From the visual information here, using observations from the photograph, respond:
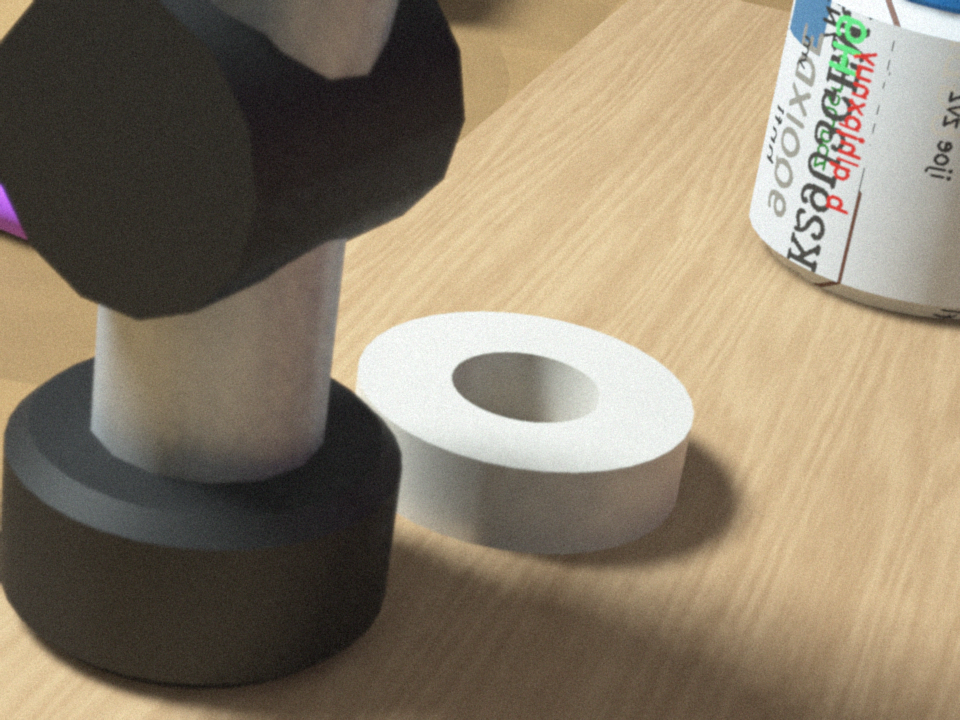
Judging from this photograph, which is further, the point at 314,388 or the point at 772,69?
the point at 772,69

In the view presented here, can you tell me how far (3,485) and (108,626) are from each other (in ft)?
0.111

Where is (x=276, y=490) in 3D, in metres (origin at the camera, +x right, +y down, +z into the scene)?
(-0.035, 0.022, 0.344)

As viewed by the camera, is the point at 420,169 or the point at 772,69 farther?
the point at 772,69

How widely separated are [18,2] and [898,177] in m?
0.313

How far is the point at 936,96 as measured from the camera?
505 mm

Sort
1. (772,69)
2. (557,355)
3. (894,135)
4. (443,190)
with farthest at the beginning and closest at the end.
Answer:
(772,69), (443,190), (894,135), (557,355)

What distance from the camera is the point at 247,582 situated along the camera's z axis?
13.24 inches

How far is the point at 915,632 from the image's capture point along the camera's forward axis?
397 mm

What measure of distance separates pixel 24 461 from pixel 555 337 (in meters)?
0.143

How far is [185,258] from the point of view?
0.311m

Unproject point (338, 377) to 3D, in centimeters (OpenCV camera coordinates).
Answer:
(-3.2, 0.4, 46.0)

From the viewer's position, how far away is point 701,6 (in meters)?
0.777

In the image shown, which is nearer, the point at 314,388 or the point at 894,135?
the point at 314,388

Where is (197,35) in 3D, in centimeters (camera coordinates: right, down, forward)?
(-4.1, -4.8, 29.6)

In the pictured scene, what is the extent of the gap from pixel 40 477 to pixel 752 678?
0.443ft

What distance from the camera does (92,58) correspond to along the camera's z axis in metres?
0.308

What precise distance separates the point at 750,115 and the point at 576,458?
293mm

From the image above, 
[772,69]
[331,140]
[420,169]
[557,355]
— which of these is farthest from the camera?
[772,69]

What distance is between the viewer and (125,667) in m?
0.343

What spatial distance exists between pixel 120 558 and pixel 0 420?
102mm

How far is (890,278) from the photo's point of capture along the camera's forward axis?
1.731ft

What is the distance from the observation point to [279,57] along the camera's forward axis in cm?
30.6
